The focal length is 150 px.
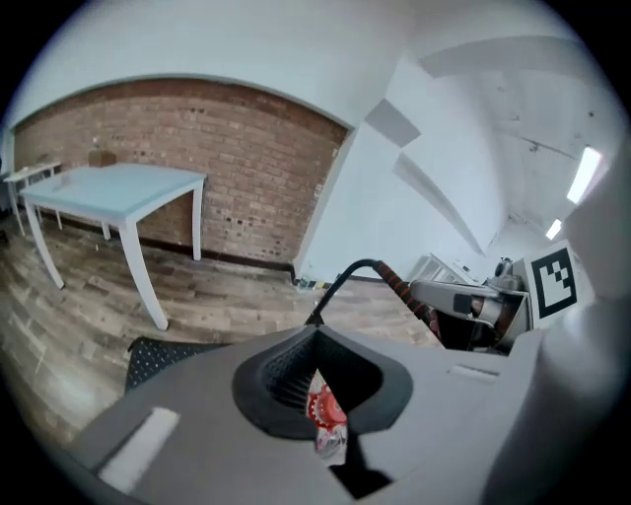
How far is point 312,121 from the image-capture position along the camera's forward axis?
2.785ft

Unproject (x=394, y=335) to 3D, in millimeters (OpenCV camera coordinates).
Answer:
(829, 858, 1308)

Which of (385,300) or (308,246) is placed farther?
(385,300)

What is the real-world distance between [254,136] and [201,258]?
1099 mm

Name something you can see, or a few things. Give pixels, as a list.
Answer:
- light blue table (108, 192)
- red cap (323, 406)

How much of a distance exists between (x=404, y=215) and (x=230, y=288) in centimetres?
190.9

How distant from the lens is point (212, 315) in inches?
32.60

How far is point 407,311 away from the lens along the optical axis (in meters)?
1.766

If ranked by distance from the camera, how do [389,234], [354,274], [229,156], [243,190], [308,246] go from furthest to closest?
[354,274] > [389,234] > [308,246] > [243,190] > [229,156]

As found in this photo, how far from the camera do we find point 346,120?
0.800 m

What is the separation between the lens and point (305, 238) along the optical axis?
1.323 meters

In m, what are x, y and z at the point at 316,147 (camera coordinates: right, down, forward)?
(0.018, -0.780, 0.962)

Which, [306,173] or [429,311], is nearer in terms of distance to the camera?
[429,311]

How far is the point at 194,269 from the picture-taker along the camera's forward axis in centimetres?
103.6

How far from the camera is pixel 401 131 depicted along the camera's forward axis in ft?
2.550

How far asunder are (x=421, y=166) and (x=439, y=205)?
0.871 meters

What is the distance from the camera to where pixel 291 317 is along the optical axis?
108.3cm

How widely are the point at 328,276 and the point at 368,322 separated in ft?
1.994
